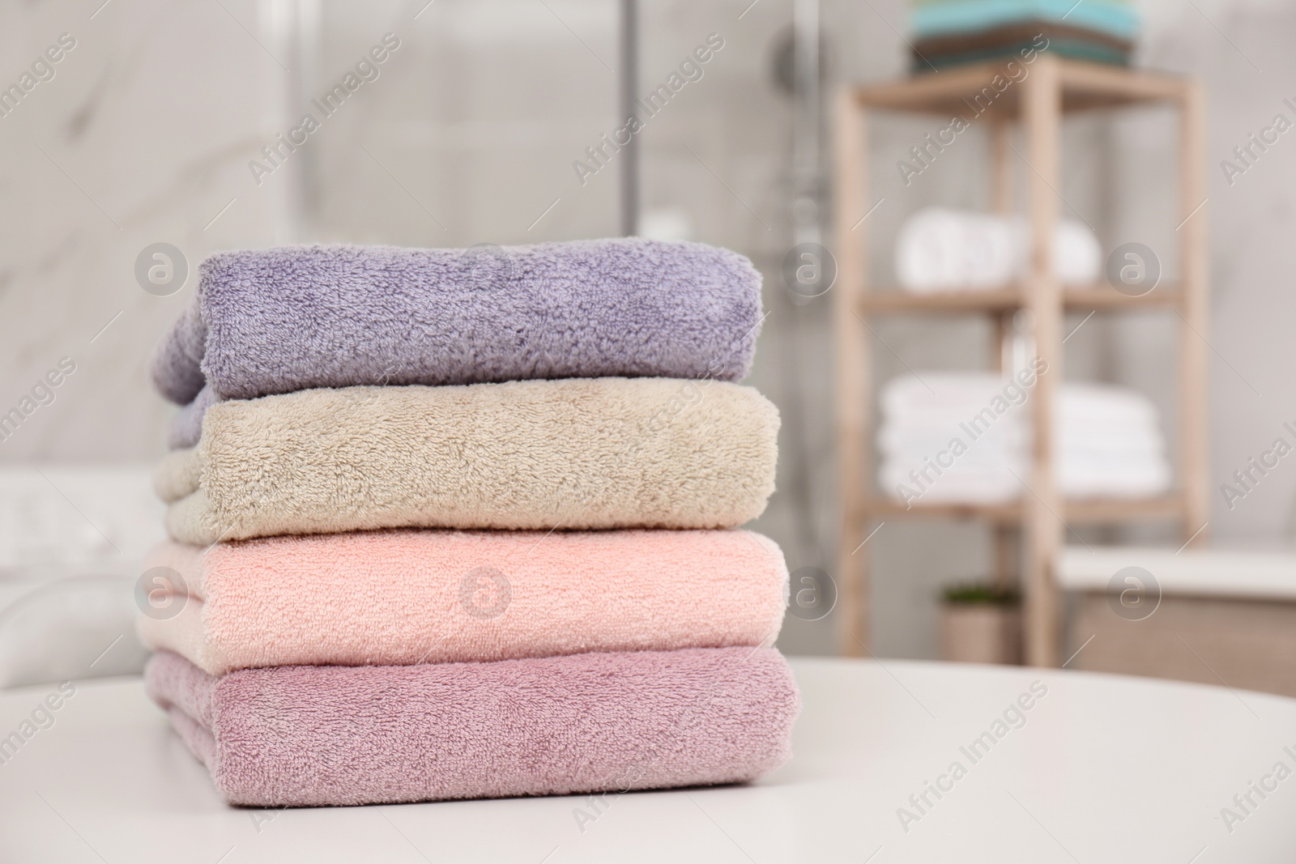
Operator: Ignore everything else; how wide is the stack of folded towel at pixel column 471, row 524? Report lengths in centimeters. Don't use digits.
Robot: thirty-four centimetres
Operator: The folded towel at pixel column 483, row 725 — how long is it? Report lengths in centimeters. Don't use digits.
Robot: thirty-four centimetres
Operator: Range to the rolled white towel at pixel column 984, row 252? Report lengths in centimeters. Don't use digits.
Robot: two hundred twenty-two centimetres
Operator: How long is the folded white towel at pixel column 1004, row 438 at its longest point? Report lengths in centimeters. Don't use digits.
Robot: thirty-three centimetres
Operator: Now find how far the wooden shelf leg at pixel column 1049, row 351 is from the stack of folded towel at pixel column 471, row 524. Report lengths in centimeters. Don't use digits.
Robot: one hundred eighteen centimetres
